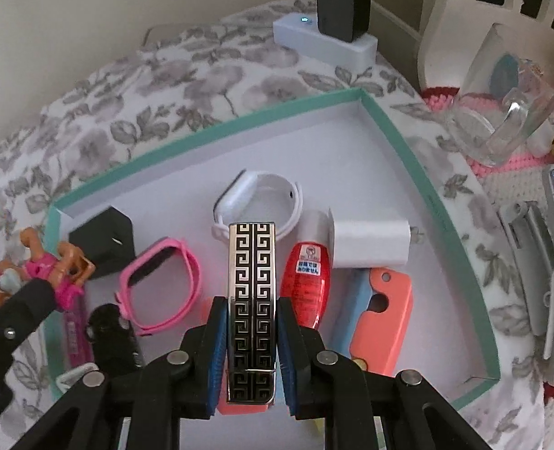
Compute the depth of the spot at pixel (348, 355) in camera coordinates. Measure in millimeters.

134 millimeters

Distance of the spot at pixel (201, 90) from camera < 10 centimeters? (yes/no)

No

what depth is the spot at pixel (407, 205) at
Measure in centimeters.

18.5 centimeters

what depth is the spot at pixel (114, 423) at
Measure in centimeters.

5.4 centimeters

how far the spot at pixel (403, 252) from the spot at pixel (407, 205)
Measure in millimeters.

62 millimeters

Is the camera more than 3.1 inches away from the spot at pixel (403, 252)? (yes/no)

Yes

